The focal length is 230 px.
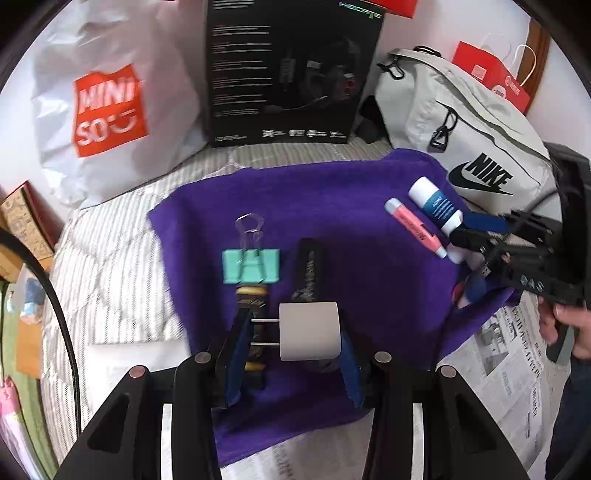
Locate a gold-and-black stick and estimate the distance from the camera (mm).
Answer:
(251, 297), 163 mm

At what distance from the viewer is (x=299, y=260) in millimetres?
183

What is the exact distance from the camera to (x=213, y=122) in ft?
0.80

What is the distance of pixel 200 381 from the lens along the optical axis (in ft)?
0.21

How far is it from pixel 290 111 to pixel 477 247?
270 mm

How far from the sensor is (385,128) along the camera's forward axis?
0.33 metres

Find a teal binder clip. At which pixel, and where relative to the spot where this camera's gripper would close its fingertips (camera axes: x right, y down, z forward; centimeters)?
(251, 266), offset (-3.1, -2.7, 4.2)

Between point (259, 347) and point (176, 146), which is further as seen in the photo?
point (176, 146)

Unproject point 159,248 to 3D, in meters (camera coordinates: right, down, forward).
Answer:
(-0.128, -0.008, 0.192)

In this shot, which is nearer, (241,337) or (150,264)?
(241,337)

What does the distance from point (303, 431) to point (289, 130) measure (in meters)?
0.34

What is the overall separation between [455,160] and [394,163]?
0.371ft

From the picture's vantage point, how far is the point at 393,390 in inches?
2.28

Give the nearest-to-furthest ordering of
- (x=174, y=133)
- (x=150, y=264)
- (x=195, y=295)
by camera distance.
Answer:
1. (x=195, y=295)
2. (x=150, y=264)
3. (x=174, y=133)

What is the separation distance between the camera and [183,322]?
0.411 ft

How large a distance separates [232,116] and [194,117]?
0.05m

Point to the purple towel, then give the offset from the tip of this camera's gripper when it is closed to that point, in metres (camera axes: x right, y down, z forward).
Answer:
(332, 207), offset (0.042, -0.087, 0.102)

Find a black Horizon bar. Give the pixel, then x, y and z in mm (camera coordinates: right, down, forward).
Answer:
[310, 270], at (14, 11, 179)

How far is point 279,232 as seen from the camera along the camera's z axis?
0.683 feet

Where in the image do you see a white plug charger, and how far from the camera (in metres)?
(308, 331), 0.099 metres

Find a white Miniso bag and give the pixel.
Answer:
(107, 103)

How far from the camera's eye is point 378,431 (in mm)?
46

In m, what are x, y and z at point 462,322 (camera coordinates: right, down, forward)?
(0.169, 0.066, 0.172)
